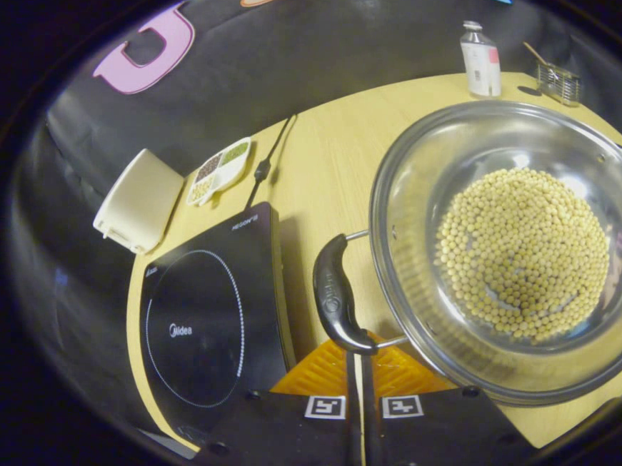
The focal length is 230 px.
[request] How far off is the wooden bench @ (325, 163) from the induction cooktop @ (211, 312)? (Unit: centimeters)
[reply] 25.2 centimeters
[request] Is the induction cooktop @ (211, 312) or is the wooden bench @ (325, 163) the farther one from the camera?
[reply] the wooden bench
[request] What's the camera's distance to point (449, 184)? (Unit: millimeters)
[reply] 175 millimeters
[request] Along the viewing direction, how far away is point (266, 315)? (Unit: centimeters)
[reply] 15.9 centimeters
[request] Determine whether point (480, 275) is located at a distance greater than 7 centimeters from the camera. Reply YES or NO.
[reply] YES
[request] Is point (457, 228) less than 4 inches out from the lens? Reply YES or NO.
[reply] NO
